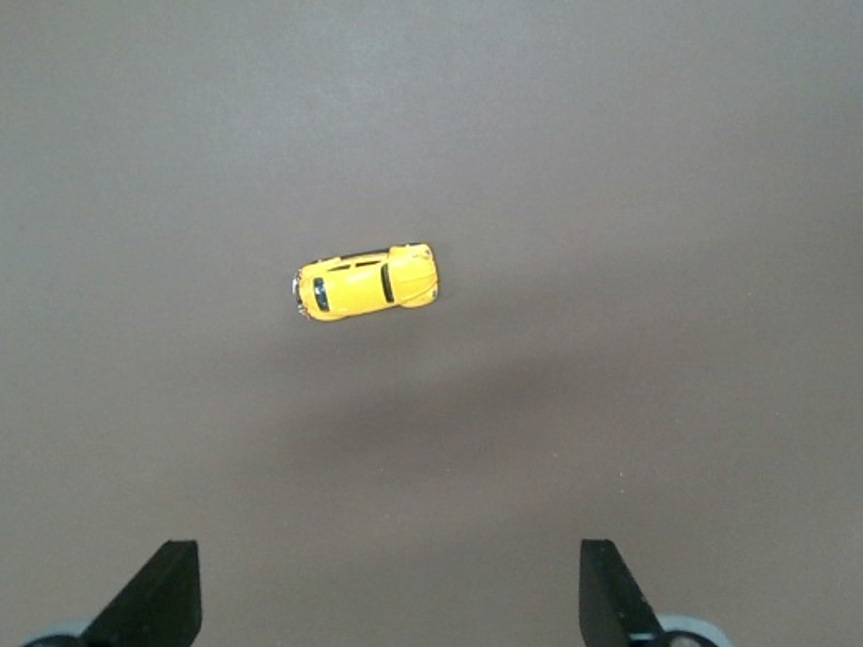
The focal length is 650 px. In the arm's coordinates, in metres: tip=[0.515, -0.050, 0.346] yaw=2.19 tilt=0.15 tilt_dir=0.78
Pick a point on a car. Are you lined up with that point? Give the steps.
Car: at (340, 286)
Where the gripper would land: (407, 288)
Offset right in the image ≈ -0.049 m
Offset up in the image ≈ 0.003 m
Image right, in the arm's axes = (cos(yaw), sin(yaw)) = (cos(2.19), sin(2.19)) = (-0.580, 0.814)
Image up, in the arm's axes = (-sin(yaw), cos(yaw)) = (-0.814, -0.580)
Move = offset right × image right + offset up × image up = -0.049 × (-0.580, 0.814) + 0.003 × (-0.814, -0.580) = (0.026, -0.042) m
New position = tip + move = (0.515, -0.050) + (0.026, -0.042) = (0.541, -0.092) m
Length of the move = √(0.026² + (-0.042)²) = 0.049 m
Lined up (within 0.02 m)? 0.049 ≥ 0.02, so no
